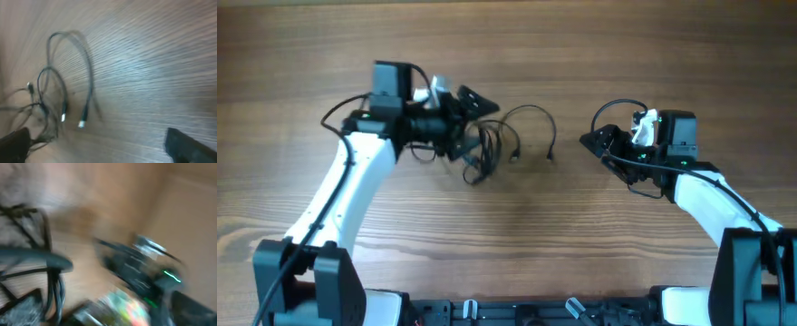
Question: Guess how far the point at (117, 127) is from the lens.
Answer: 175 mm.

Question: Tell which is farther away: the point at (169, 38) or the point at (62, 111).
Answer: The point at (62, 111).

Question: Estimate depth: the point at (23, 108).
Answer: 511 mm.

